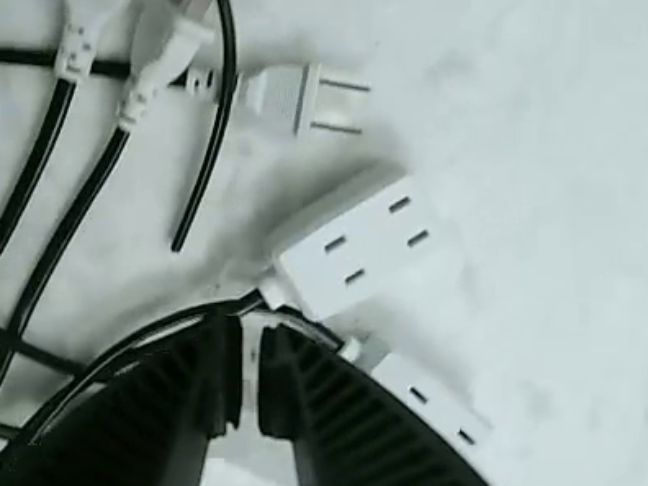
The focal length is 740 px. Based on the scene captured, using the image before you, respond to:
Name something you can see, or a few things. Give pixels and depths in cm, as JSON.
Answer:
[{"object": "loose plug", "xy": [303, 99], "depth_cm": 21.0}, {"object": "white outlet block", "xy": [362, 241], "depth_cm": 21.3}]

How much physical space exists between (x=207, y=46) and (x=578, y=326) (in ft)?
0.497

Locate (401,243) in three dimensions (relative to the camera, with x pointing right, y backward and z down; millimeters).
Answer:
(23, -216, 0)

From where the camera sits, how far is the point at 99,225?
226 mm

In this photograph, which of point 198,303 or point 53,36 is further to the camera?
point 198,303

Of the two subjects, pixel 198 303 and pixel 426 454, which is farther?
pixel 198 303

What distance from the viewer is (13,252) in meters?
0.225

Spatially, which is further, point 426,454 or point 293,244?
point 293,244

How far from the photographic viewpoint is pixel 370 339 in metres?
0.244

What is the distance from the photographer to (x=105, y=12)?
0.199 meters

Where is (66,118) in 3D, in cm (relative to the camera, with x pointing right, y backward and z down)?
(-7.6, -21.6, -3.7)

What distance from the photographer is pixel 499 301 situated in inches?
9.71

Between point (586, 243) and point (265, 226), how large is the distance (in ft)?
0.342

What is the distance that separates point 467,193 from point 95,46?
0.120 m

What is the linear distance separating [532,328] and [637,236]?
45 mm

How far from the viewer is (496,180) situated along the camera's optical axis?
23.5 centimetres

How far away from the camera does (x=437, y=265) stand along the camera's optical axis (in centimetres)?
24.1

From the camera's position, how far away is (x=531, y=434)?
0.860 ft
